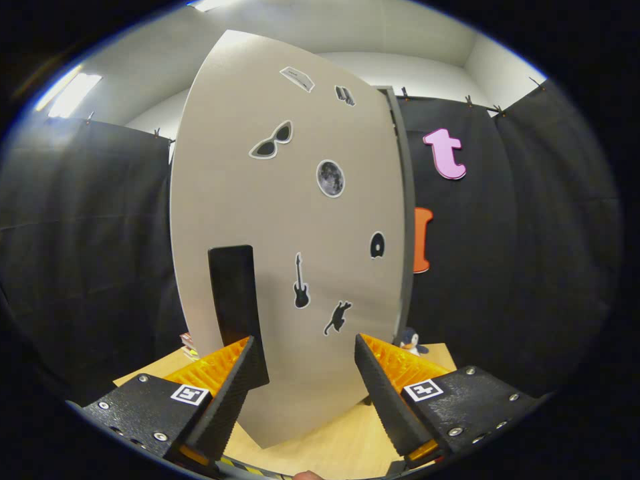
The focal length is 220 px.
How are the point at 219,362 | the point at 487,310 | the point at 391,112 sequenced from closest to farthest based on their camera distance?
the point at 219,362
the point at 391,112
the point at 487,310

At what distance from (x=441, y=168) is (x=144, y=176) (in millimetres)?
1554

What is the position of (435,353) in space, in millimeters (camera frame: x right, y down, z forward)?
(504, 547, 720)

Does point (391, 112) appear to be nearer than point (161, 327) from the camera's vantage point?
Yes

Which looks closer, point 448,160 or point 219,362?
point 219,362

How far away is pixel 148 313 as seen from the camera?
0.827 metres

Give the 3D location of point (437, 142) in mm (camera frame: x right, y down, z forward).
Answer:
(587, -557, 867)

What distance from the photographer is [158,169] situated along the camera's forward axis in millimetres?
989

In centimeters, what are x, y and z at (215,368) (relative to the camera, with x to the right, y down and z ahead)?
(-5.6, 8.0, 8.9)

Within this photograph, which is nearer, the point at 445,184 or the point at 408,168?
the point at 408,168

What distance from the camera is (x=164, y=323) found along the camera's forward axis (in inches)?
35.30

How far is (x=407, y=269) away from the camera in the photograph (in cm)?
38.4

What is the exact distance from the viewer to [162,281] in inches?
37.32

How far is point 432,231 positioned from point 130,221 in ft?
4.840

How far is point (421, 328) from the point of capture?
933 millimetres

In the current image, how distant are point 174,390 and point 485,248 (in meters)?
1.166

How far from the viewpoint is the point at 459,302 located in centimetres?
87.8

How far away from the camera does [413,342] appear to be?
530 millimetres

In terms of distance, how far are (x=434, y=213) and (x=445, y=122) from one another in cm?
58.8

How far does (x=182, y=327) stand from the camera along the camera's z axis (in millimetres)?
993

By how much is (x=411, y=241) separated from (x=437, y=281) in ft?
2.258

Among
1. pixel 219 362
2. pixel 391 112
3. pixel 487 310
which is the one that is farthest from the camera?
pixel 487 310

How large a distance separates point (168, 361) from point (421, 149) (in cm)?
157.2
